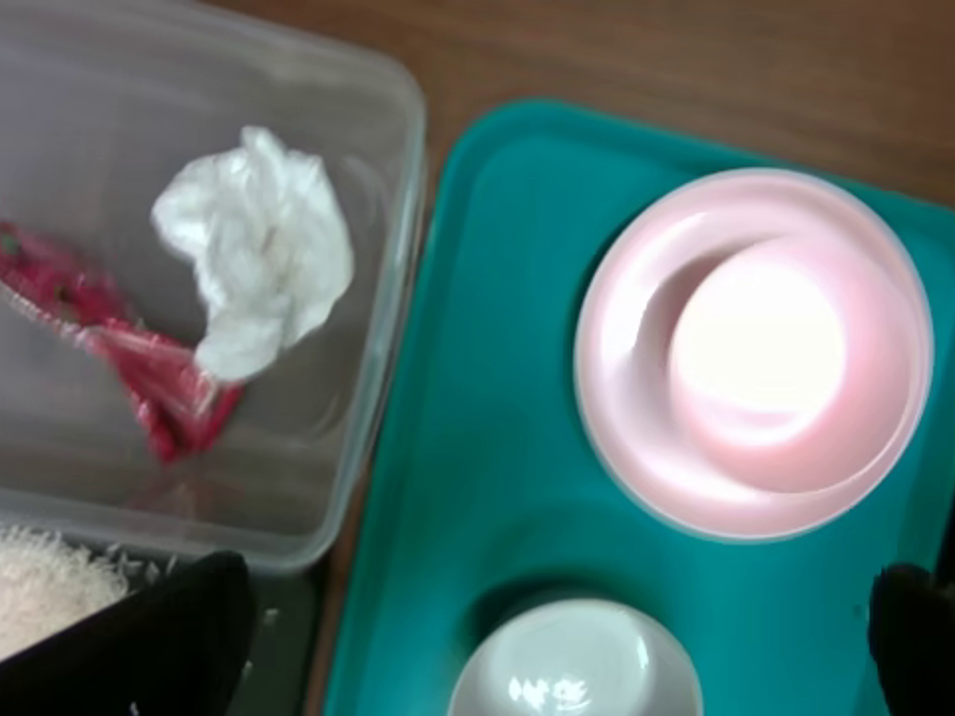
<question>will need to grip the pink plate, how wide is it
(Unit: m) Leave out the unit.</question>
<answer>0.186</answer>
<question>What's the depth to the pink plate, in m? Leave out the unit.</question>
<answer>0.340</answer>
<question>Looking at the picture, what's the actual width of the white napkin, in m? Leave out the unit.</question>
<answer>0.065</answer>
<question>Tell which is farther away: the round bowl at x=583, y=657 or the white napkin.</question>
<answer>round bowl</answer>
